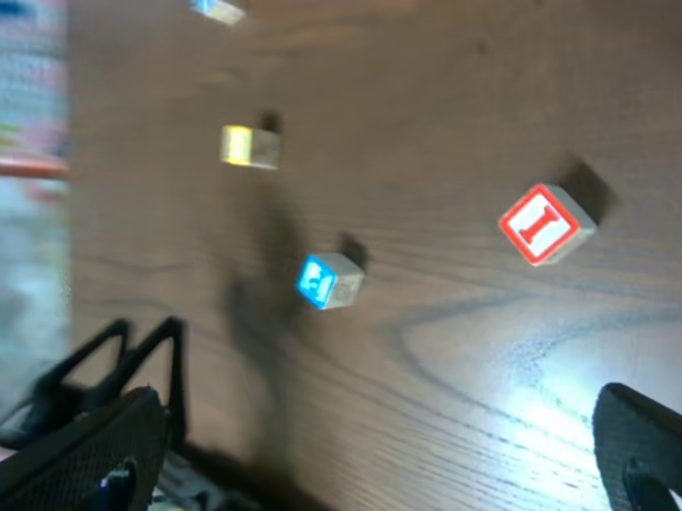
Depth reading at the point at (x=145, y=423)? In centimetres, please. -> 9.1 centimetres.
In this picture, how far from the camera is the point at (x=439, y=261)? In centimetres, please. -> 29.0 centimetres.
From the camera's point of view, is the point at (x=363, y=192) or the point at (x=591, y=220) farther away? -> The point at (x=363, y=192).
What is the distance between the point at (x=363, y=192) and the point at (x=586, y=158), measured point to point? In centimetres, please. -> 15.2 centimetres.
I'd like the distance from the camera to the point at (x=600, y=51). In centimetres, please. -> 22.0 centimetres.
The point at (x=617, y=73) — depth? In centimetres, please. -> 21.5 centimetres.
